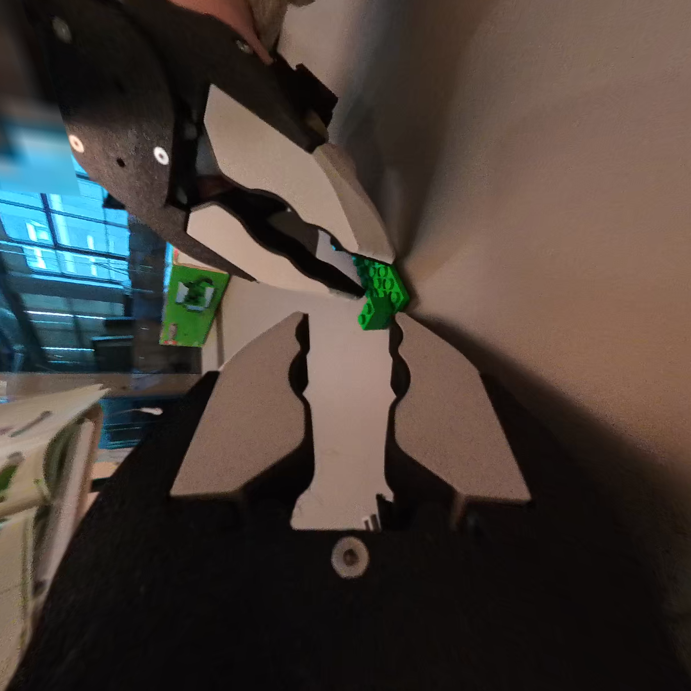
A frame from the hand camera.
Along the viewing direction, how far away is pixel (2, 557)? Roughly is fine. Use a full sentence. Pixel (2, 557) has a depth from the camera of 28 cm.
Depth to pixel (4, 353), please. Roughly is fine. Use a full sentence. The camera is separated from pixel (4, 353) by 427 cm.
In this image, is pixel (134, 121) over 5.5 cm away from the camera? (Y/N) Y
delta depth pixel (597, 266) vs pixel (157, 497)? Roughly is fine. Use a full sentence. From the viewpoint, pixel (597, 266) is farther than pixel (157, 497) by approximately 2 cm.
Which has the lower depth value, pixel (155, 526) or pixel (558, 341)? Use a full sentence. Of pixel (155, 526) and pixel (558, 341), the camera is closer to pixel (155, 526).
